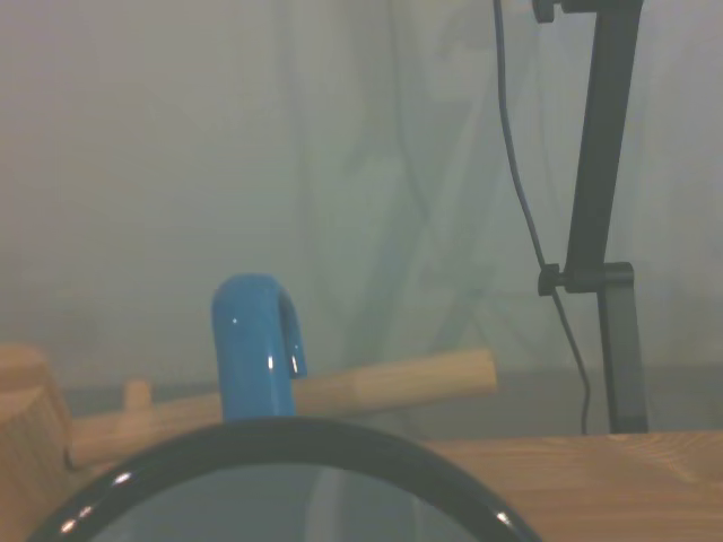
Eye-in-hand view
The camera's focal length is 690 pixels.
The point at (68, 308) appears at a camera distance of 79.4cm.
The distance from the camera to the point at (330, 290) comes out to 79.5cm.
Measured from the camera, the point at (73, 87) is 62.5cm away.
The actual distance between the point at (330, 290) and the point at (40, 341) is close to 34.7cm.
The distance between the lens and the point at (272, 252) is 75.4cm.
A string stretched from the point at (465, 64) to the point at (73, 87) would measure 35.0cm.
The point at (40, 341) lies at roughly 82.1cm from the camera.
